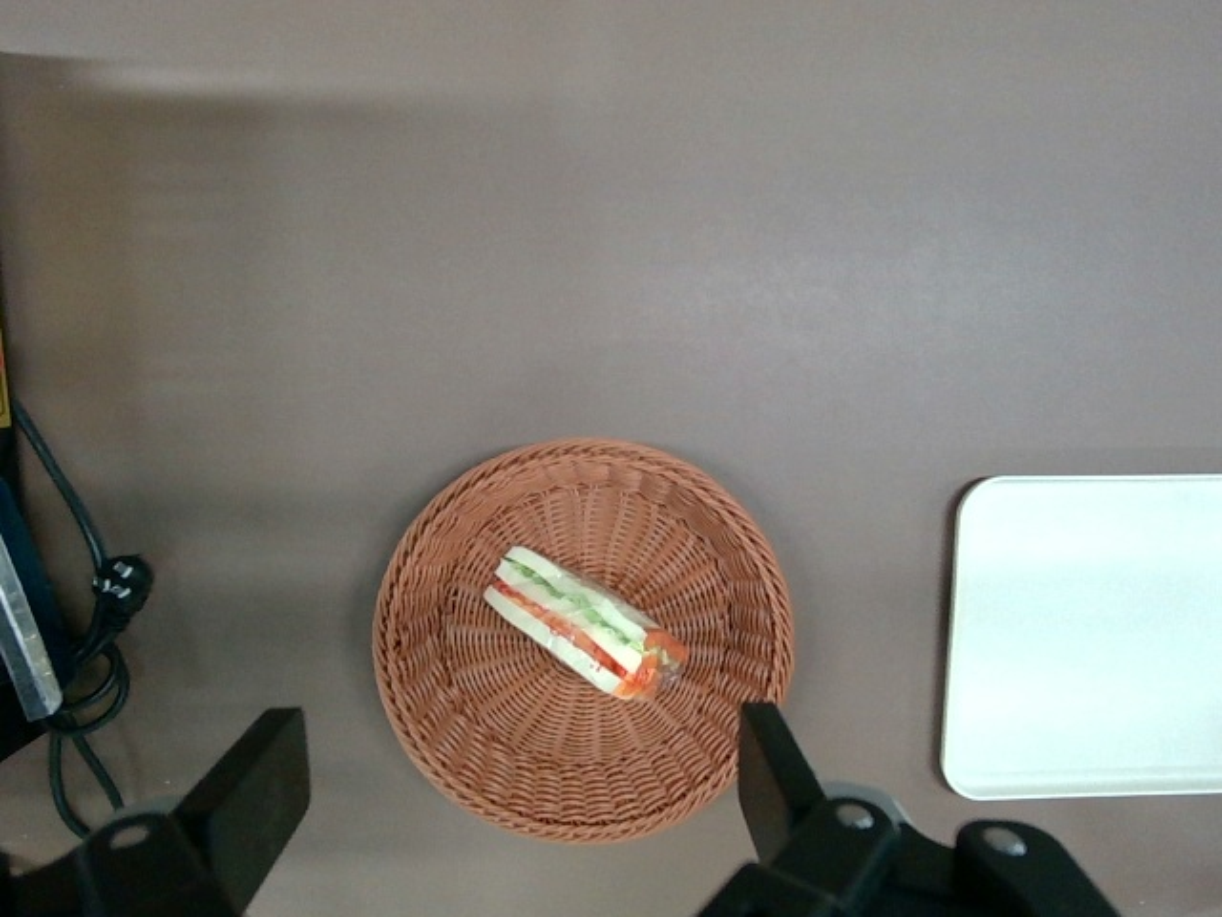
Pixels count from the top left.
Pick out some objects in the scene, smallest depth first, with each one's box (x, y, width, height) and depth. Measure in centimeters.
wrapped sandwich: [485, 546, 202, 153], 44.6 cm
brown wicker basket: [374, 439, 418, 403], 56.2 cm
white tray: [941, 476, 281, 323], 59.1 cm

